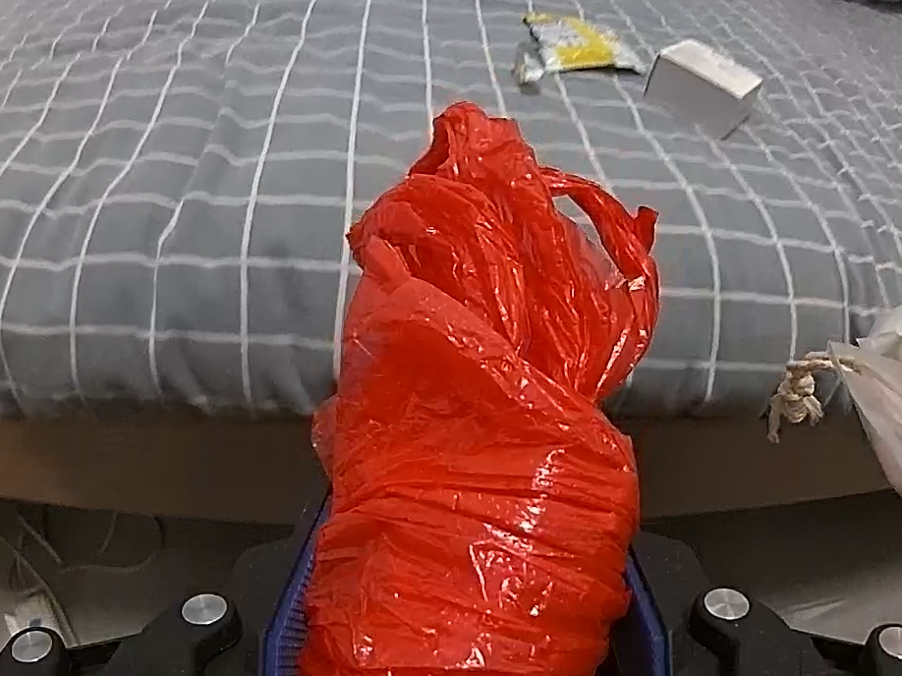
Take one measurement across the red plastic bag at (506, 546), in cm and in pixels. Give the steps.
True span ~ 4.4 cm
Endpoints: (318, 536), (625, 553)
Span in the image = sqrt((625 - 318)**2 + (553 - 536)**2) = 307 px
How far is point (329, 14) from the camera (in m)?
0.444
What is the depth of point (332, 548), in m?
0.082
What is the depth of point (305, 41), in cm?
40.5
